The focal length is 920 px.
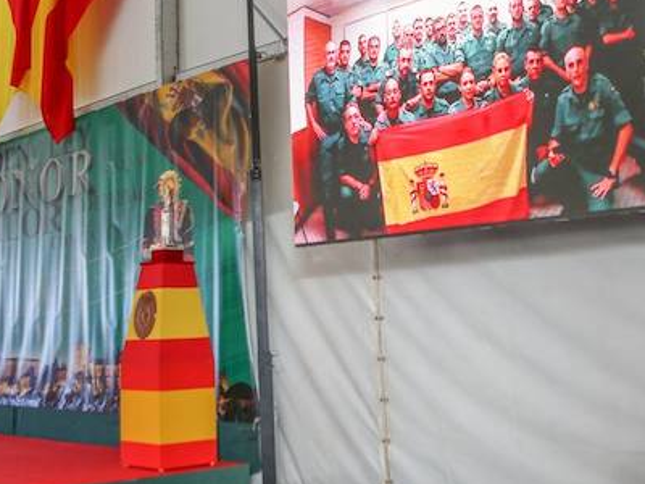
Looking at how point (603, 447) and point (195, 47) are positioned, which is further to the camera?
point (195, 47)

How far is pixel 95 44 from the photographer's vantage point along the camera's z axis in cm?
759

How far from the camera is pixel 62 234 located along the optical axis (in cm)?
748

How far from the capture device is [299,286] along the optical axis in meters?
5.59

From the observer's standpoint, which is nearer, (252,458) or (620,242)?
(620,242)

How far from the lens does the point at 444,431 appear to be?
4783 mm

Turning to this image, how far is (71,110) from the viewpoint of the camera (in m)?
7.39

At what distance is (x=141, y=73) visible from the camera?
706 cm

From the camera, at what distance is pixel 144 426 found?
5236 mm

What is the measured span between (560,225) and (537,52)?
83cm

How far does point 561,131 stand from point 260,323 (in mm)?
1874

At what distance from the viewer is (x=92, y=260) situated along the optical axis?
7.10 metres

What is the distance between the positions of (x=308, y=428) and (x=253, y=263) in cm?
103

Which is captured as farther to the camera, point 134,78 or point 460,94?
point 134,78

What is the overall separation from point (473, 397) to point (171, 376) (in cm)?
168

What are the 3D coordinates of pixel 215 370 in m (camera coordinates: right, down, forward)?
(-0.66, 0.78, 5.74)

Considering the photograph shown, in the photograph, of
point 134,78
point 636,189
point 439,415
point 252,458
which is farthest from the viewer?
point 134,78

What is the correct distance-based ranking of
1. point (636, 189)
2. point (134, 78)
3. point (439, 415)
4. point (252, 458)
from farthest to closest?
1. point (134, 78)
2. point (252, 458)
3. point (439, 415)
4. point (636, 189)

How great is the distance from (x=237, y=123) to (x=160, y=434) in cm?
197

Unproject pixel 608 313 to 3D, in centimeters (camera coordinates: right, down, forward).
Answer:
(130, 32, 417)

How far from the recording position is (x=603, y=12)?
386cm

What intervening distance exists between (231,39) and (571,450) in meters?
3.52

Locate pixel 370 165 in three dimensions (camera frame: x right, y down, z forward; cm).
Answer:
(25, -40, 475)
